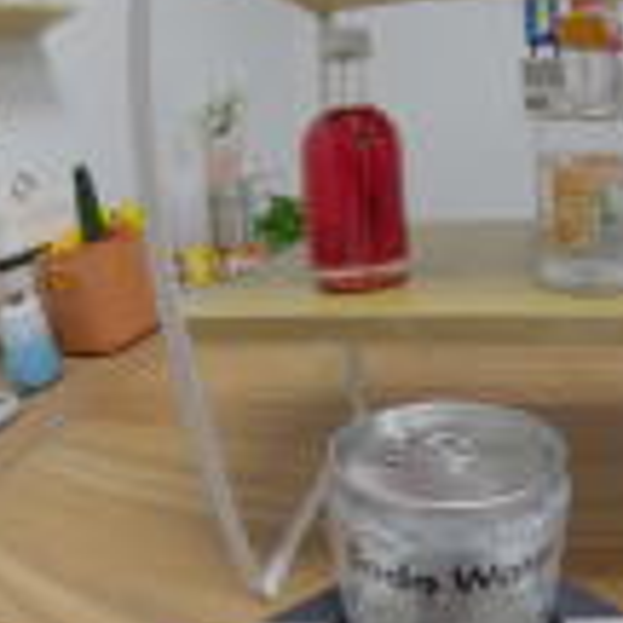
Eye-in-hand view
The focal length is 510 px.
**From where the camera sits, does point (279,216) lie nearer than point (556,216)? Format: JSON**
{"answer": false}

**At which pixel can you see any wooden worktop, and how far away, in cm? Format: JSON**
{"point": [60, 527], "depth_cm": 31.1}

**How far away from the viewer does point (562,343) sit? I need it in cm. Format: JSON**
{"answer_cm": 13.9}

